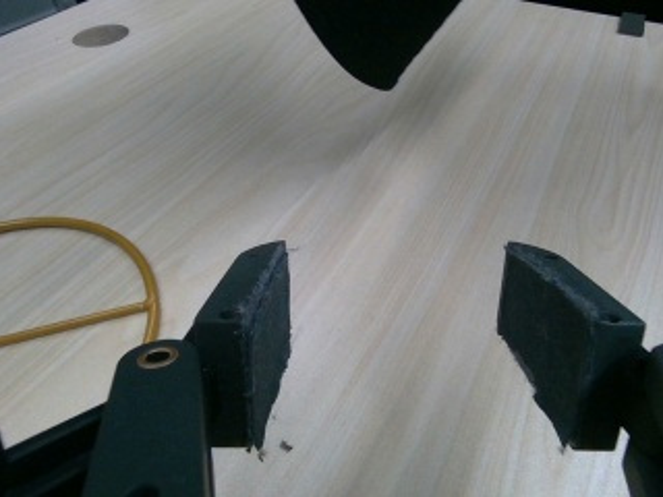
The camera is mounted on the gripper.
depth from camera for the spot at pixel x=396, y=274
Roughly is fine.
22 cm.
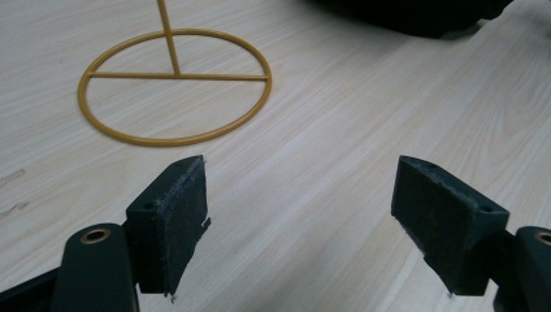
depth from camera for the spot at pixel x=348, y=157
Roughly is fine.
20 cm.
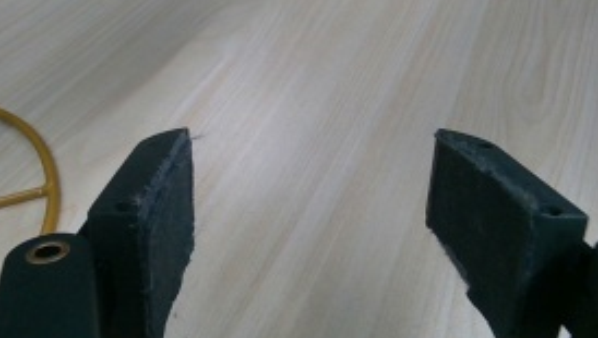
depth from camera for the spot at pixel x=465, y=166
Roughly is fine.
9 cm.
